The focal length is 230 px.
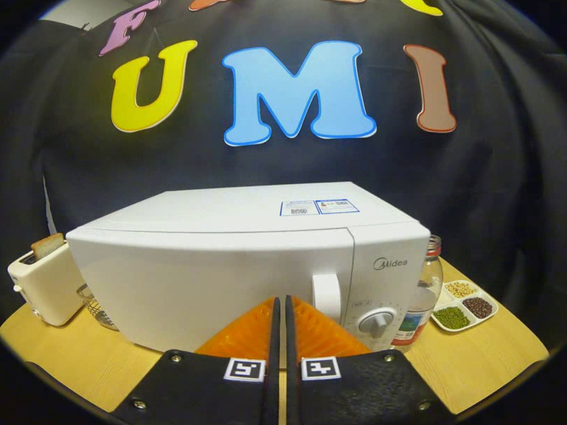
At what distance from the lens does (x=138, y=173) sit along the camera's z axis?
537 millimetres

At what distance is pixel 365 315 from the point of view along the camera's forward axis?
0.193 metres

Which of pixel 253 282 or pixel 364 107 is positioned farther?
pixel 364 107

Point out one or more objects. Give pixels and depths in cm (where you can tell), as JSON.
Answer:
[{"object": "closed microwave", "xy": [223, 276], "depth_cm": 17.3}, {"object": "cream toaster", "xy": [44, 283]}, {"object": "round wooden table", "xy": [76, 360]}, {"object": "bottle", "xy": [424, 297], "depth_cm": 21.1}]

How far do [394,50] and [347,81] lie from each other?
0.194 metres

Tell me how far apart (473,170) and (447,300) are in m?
0.402

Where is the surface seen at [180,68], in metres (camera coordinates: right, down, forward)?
(-0.277, -0.440, 0.453)

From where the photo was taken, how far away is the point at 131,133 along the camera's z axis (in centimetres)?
50.5

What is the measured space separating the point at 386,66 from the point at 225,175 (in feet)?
1.662

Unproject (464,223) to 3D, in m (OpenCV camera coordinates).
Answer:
(0.517, 0.041, 0.511)

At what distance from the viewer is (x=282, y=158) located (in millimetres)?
503

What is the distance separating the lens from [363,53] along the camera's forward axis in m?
0.401

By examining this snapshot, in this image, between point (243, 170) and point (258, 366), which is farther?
point (243, 170)

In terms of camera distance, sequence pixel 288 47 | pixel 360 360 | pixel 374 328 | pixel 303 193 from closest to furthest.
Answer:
pixel 360 360, pixel 374 328, pixel 303 193, pixel 288 47

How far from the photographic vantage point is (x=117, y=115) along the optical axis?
491 millimetres

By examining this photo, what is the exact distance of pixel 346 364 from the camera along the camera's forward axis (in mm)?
64

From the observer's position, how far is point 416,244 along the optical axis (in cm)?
16.4

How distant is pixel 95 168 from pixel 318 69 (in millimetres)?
714
